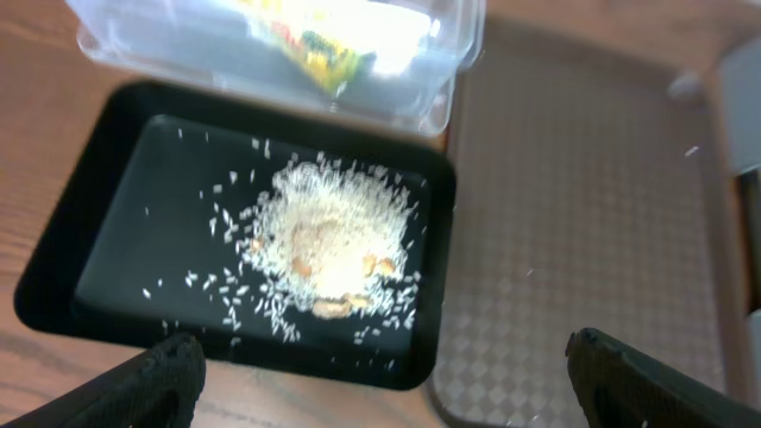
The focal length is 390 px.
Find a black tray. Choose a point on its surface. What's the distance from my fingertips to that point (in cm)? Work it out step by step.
Where the fingertips would meet: at (379, 351), depth ~ 9.5 cm
Black tray: at (127, 238), depth ~ 28.8 cm
Forward = object depth - fingertip depth = 28.8 - 9.5 = 19.3 cm
Right of the fingertips ~ -19.1 cm
Down from the fingertips ~ -1.6 cm
Total distance = sqrt(forward**2 + right**2 + down**2) = sqrt(19.3**2 + (-19.1)**2 + (-1.6)**2) = 27.2 cm
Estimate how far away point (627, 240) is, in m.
0.369
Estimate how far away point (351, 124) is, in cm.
35.1
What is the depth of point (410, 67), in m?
0.291
